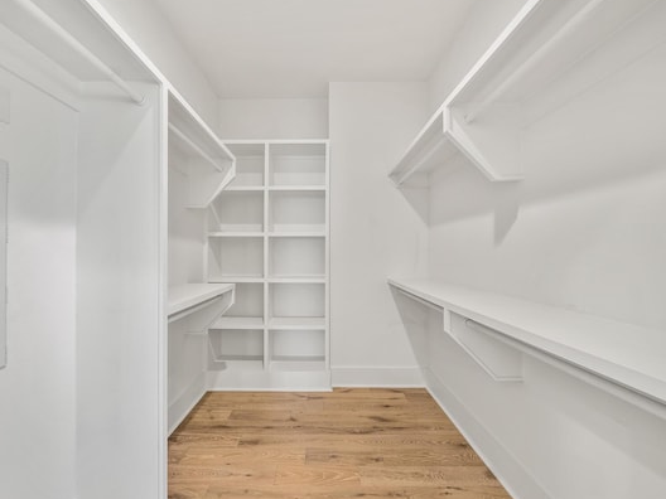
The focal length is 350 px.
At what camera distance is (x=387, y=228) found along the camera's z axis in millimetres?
2685

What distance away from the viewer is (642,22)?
87 centimetres

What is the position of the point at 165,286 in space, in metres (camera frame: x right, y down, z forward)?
(-0.56, 0.12, 1.17)

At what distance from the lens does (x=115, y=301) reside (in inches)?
44.7

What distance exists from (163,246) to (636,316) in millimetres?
1351

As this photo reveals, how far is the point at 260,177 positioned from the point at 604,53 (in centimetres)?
230

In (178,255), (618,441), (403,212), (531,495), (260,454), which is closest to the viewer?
(618,441)

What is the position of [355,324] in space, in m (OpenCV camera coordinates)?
(0.16, 0.57, 2.67)

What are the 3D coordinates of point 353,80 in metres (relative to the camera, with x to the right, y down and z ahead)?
(0.15, -1.27, 2.67)

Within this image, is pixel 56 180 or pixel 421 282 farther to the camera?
pixel 421 282

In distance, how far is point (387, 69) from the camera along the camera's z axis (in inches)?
99.8

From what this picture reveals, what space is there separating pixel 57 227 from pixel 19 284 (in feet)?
0.66

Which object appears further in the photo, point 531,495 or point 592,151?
point 531,495

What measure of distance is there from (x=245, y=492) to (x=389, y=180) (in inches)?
82.9

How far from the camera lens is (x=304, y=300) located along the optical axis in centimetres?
288

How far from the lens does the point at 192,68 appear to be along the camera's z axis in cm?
233

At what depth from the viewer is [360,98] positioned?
2.69m

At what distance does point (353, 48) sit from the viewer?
2271mm

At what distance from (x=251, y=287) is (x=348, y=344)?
0.90 meters

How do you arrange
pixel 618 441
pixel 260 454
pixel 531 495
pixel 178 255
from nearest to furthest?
pixel 618 441 → pixel 531 495 → pixel 260 454 → pixel 178 255

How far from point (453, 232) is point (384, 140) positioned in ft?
3.13

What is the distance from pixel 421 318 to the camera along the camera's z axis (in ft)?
8.79

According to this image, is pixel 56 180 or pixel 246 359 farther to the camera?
pixel 246 359
